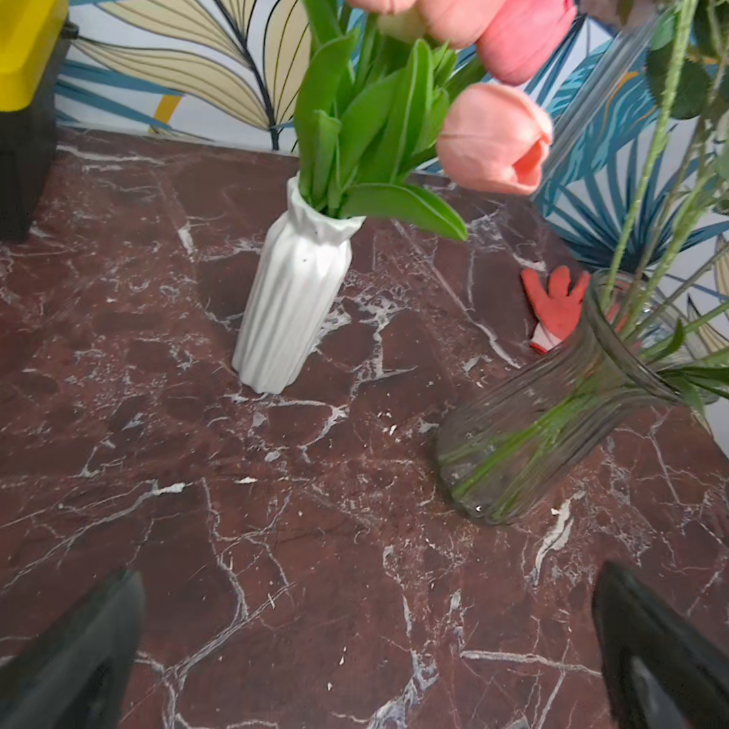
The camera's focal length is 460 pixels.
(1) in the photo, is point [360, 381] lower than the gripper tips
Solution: no
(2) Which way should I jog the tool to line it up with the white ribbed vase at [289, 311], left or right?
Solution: left
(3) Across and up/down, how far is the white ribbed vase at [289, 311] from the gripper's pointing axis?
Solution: 2.1in to the left, 2.0in down
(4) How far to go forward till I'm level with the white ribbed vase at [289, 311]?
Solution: approximately 9.0in
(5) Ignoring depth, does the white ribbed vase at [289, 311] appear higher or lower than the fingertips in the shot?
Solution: higher
